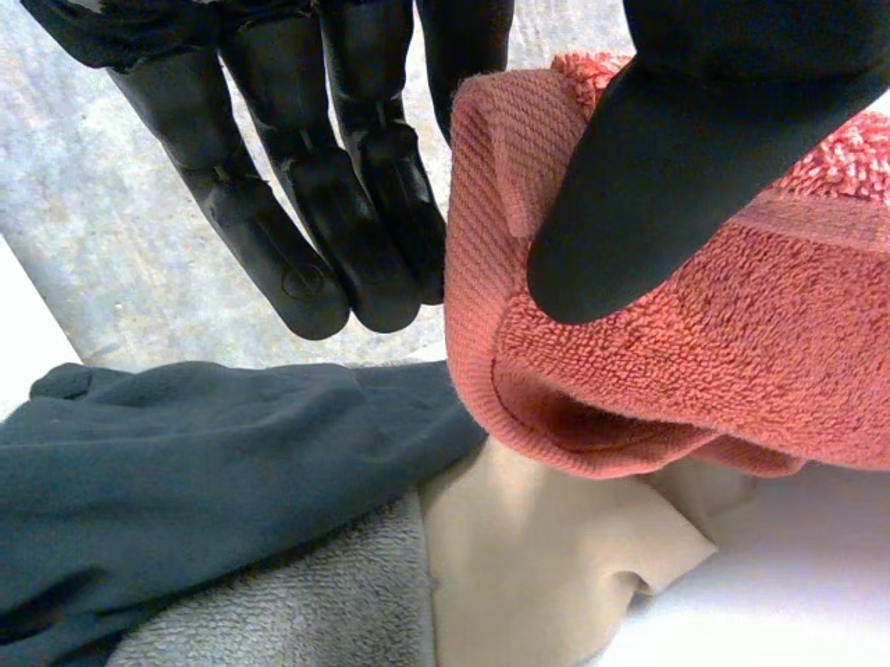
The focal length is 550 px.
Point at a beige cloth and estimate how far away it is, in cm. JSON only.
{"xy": [543, 555], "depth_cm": 21.1}
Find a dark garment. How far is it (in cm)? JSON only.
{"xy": [153, 482], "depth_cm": 20.5}
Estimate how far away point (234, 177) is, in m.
0.121
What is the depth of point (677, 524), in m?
0.206
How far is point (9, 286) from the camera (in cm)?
51.2
